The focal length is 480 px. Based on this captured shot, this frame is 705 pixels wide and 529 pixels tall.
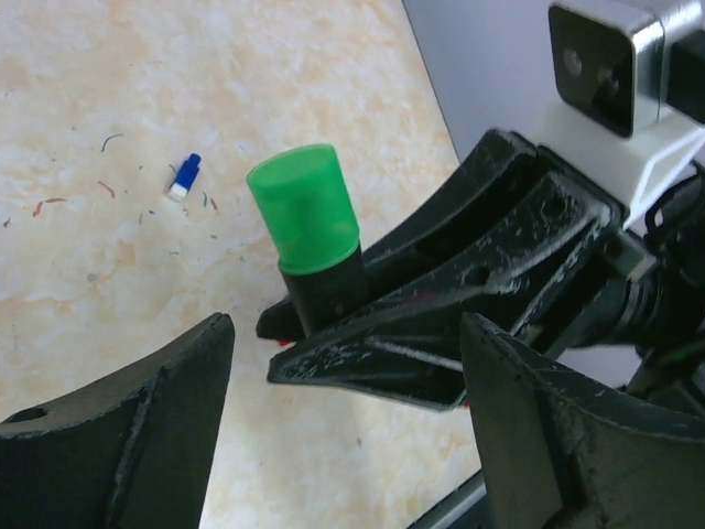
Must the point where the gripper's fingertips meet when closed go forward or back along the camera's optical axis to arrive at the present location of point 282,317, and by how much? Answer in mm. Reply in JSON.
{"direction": "forward", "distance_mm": 31}

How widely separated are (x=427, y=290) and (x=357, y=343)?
31 mm

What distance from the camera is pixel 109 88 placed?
351mm

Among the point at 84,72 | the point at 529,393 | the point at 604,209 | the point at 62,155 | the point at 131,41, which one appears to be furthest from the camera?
the point at 131,41

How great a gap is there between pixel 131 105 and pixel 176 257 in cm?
12.3

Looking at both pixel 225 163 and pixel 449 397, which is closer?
pixel 449 397

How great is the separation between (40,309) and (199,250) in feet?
0.369

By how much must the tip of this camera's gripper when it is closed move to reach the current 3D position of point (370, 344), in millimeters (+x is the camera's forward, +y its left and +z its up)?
(21, -9, -9)

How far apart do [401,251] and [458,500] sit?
366 mm

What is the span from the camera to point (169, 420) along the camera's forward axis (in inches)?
3.82

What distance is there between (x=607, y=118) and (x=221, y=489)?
315 mm

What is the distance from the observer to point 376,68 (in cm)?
56.1

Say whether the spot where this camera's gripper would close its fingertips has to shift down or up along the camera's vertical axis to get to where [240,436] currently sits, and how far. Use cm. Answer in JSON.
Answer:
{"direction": "down", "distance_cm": 10.5}

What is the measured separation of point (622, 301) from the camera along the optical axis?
0.195m

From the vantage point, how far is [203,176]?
1.247ft

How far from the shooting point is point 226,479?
32.7 centimetres

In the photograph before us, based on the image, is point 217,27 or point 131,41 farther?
point 217,27

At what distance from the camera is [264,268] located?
0.392 metres

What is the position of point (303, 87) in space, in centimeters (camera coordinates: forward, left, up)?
(47.8, 5.0, 17.8)

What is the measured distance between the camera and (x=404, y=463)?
428 mm

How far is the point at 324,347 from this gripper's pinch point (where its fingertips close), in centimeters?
2.0

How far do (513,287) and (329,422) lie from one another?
0.881 feet

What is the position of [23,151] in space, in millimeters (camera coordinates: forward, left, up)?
(303, 214, 73)

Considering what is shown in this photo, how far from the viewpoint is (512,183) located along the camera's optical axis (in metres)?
0.178

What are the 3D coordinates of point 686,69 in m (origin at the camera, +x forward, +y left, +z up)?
(0.139, -0.098, 0.057)

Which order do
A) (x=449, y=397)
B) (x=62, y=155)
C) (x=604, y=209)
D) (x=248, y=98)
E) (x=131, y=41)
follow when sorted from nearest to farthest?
(x=604, y=209) → (x=449, y=397) → (x=62, y=155) → (x=131, y=41) → (x=248, y=98)

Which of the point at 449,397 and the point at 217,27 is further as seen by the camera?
the point at 217,27
